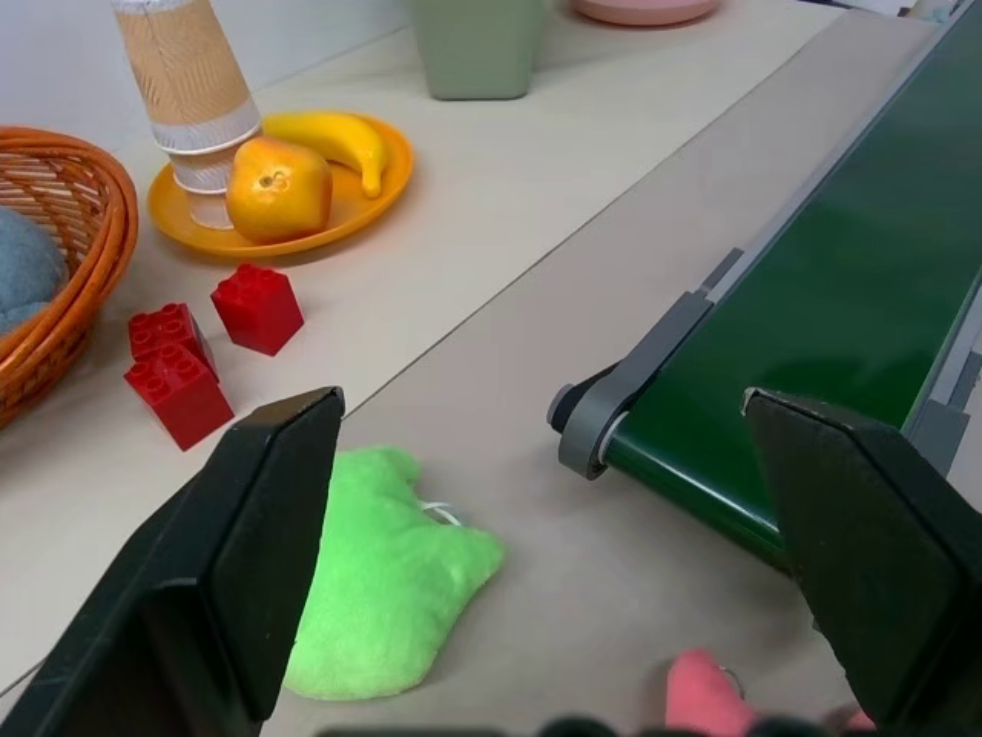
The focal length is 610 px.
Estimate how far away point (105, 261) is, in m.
0.293
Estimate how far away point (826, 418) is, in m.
0.081
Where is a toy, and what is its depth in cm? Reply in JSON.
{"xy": [253, 300], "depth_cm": 31.9}
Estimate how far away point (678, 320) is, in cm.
25.2
